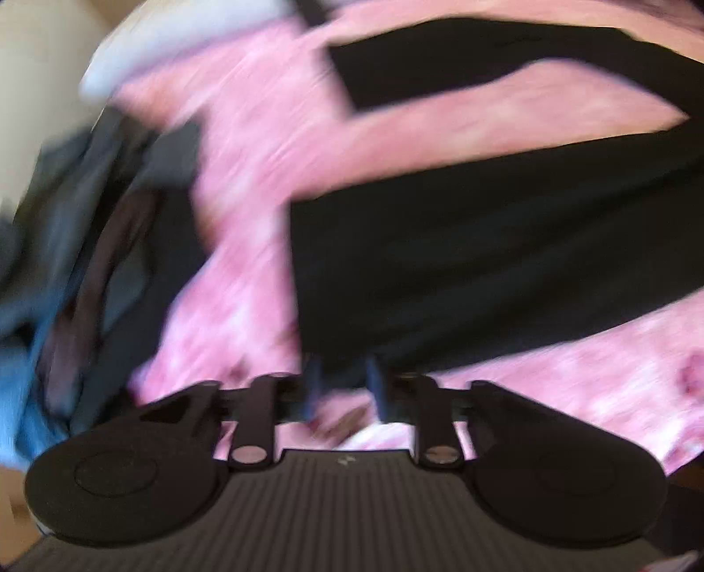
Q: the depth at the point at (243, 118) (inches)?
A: Looks like 17.4 inches.
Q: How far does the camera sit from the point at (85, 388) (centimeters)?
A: The point at (85, 388) sits about 27.2 centimeters away.
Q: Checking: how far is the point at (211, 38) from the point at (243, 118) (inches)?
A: Looks like 13.9 inches.
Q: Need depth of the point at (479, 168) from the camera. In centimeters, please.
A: Around 31.5 centimeters.
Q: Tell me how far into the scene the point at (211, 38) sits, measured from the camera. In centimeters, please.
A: Maybe 54.4 centimeters.
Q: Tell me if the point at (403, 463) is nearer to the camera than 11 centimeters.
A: yes
